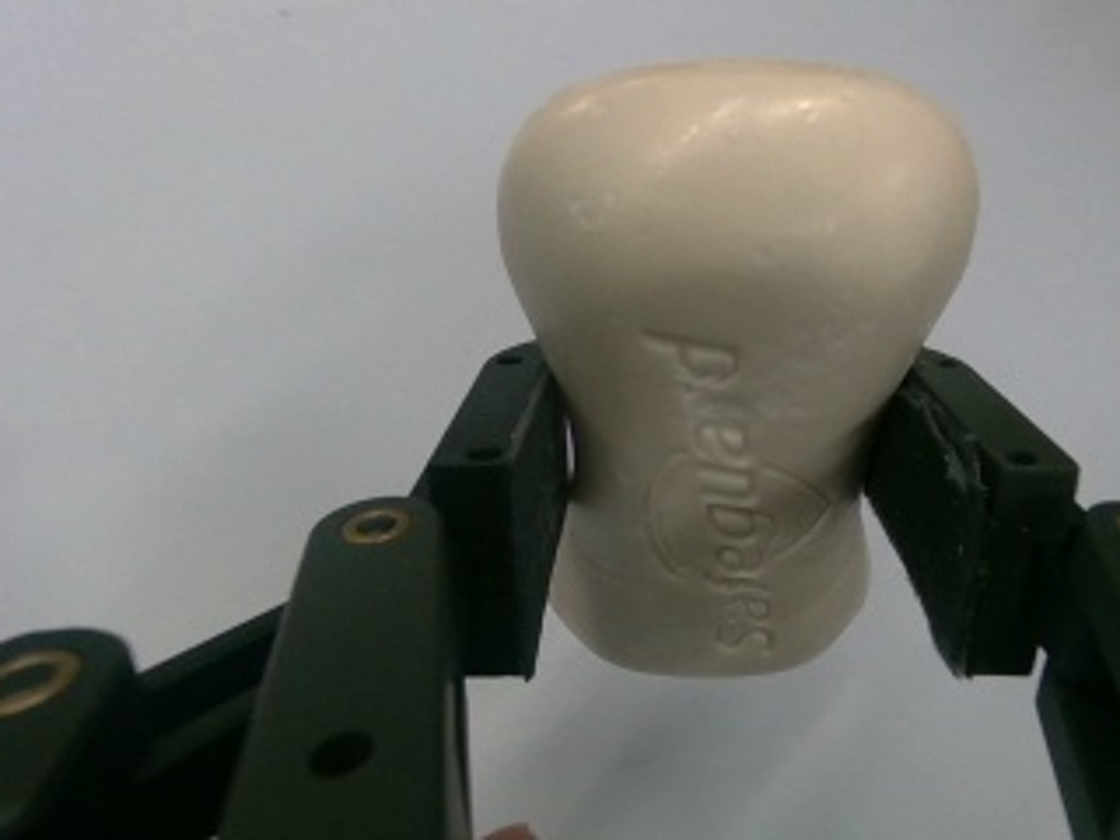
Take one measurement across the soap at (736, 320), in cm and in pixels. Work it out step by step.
Actual size ≈ 8.0 cm
Edges: (736, 61), (736, 673)
Size in pixels = 673 - 61 = 612 px
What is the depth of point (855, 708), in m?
0.177
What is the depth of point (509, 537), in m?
0.078
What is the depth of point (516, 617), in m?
0.081
